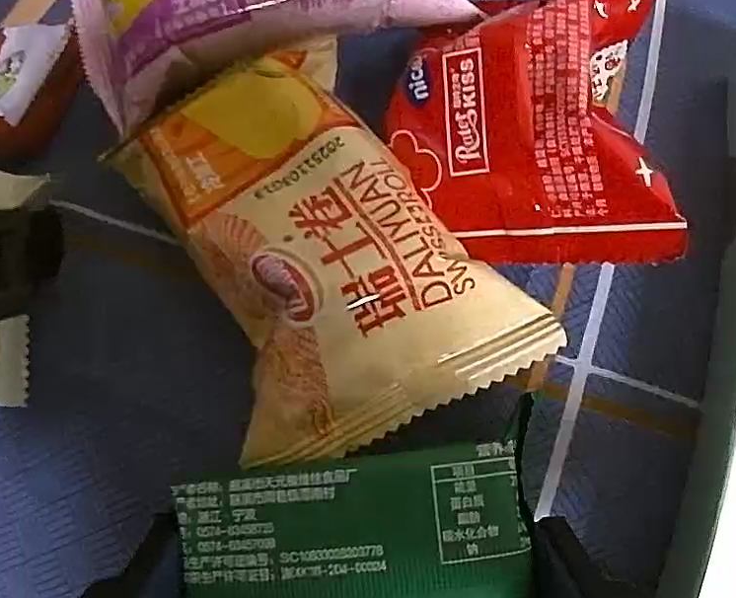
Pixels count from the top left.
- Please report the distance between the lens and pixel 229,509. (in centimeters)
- 10.3 centimeters
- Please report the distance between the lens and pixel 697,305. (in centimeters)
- 13.4 centimeters
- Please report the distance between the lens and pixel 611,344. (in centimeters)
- 13.4 centimeters
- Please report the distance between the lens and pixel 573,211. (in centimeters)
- 11.4 centimeters
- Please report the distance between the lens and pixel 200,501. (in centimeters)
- 10.4 centimeters
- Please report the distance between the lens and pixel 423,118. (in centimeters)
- 12.7 centimeters
